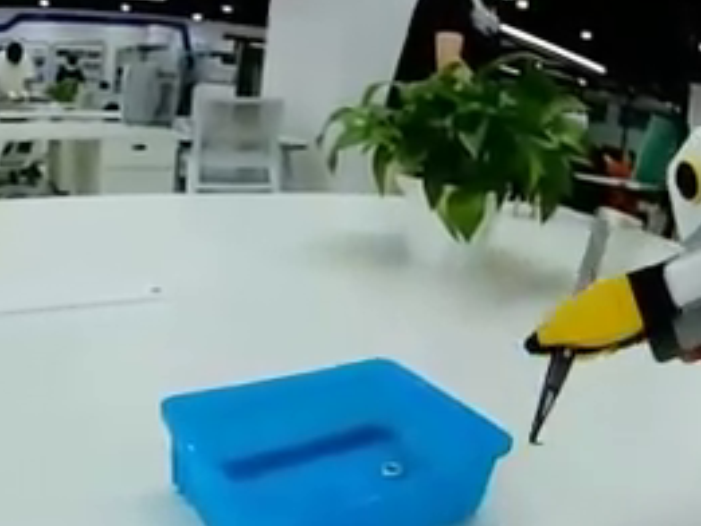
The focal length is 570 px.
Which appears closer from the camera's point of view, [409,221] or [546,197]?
[546,197]

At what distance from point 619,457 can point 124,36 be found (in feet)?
18.296

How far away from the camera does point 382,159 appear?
831 millimetres

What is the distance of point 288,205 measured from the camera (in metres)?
1.189

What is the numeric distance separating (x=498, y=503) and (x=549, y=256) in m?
0.819

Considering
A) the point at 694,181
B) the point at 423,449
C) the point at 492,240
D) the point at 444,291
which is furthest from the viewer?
the point at 492,240

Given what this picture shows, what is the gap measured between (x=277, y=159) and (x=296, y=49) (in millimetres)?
914

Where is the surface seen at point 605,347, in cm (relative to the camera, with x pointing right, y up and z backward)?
(11.6, -3.7, -23.6)

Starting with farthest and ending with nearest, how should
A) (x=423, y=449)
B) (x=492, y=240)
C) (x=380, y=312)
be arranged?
(x=492, y=240) → (x=380, y=312) → (x=423, y=449)

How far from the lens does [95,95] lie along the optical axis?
4.881 meters

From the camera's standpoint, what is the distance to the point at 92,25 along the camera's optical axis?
4.734m

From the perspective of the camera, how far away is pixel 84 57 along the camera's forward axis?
476.5 cm

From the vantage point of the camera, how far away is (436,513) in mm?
287

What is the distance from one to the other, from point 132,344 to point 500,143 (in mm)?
536

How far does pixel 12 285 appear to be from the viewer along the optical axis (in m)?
0.543

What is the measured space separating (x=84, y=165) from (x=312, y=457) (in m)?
2.926

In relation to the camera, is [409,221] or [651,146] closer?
[409,221]

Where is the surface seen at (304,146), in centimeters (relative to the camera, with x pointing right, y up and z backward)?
(-24.6, 65.2, -311.1)

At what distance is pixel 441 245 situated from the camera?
1.001 meters

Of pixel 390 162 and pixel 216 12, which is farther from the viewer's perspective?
pixel 216 12

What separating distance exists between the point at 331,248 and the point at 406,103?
0.254m

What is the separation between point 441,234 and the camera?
3.606 ft

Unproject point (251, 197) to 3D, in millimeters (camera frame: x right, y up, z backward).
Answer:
(-215, 144, -1217)
